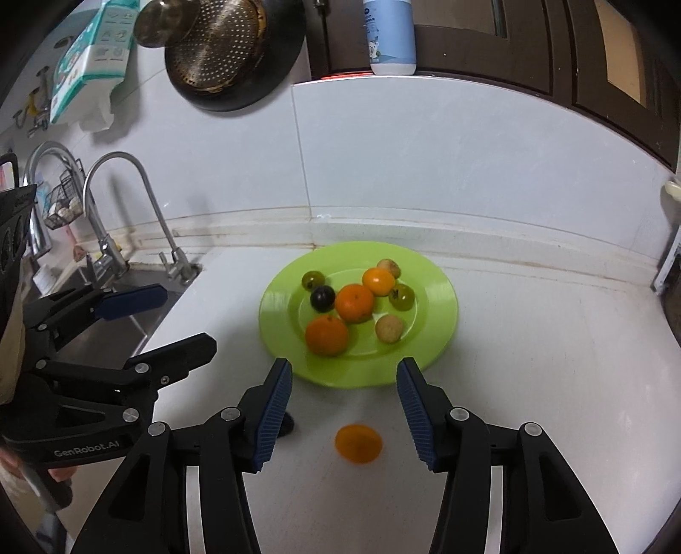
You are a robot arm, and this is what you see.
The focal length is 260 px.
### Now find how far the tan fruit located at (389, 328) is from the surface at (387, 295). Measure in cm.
6.0 centimetres

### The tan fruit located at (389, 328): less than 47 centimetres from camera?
yes

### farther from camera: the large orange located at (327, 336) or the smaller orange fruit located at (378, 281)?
the smaller orange fruit

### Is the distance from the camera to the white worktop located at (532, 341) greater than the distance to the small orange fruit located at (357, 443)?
yes

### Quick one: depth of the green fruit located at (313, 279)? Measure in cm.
30.7 centimetres

